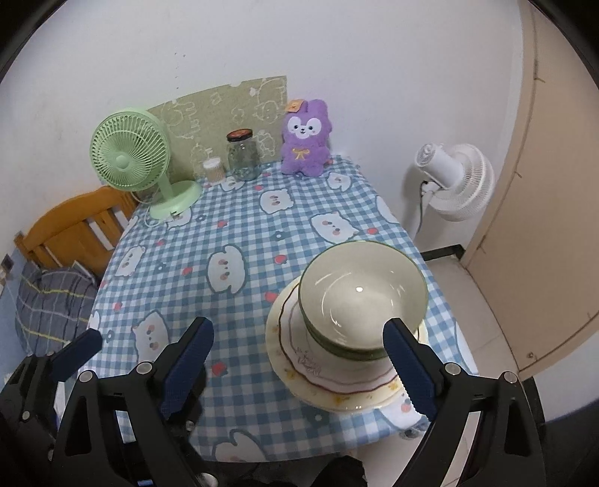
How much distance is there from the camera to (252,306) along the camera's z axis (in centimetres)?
35.7

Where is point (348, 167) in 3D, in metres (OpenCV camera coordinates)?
(0.149, -0.263, 0.630)

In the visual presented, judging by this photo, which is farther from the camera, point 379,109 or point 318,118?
point 379,109

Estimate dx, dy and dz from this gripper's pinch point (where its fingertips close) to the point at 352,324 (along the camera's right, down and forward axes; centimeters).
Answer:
(5.5, 3.3, 9.8)

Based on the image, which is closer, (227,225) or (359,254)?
(359,254)

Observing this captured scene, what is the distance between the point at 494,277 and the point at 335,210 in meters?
1.157

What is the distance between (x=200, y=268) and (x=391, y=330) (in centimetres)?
39.3

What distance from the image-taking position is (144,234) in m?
0.511

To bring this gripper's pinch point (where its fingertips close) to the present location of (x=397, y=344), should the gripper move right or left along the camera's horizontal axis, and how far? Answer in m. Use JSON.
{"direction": "right", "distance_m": 0.045}

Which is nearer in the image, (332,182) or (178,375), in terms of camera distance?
(178,375)

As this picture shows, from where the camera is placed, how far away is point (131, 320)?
0.344 m

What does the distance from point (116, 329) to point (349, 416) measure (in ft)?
1.415

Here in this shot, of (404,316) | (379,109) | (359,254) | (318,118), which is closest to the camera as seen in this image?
(404,316)

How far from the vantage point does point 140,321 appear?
34.3 centimetres

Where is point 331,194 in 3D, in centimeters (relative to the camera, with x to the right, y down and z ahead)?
(8.1, -15.3, 54.7)

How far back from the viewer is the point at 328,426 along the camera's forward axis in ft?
0.749

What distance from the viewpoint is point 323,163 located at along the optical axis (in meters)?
0.593

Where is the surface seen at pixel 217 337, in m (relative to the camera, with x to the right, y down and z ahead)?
(-0.122, 0.123, 0.323)

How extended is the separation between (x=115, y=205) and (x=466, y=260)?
181.8 centimetres

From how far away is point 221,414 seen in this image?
0.797ft

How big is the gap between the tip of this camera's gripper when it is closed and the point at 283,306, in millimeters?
167

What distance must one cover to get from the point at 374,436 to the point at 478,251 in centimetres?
132.6

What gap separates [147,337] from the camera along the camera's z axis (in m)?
0.322

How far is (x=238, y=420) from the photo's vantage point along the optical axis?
0.238 metres

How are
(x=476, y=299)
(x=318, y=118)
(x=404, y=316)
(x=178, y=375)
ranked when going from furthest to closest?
(x=476, y=299) → (x=318, y=118) → (x=404, y=316) → (x=178, y=375)

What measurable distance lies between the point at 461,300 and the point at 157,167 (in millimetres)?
1498

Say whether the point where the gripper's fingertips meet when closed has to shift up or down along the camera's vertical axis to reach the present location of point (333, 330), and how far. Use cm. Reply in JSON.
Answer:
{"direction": "down", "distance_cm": 3.4}
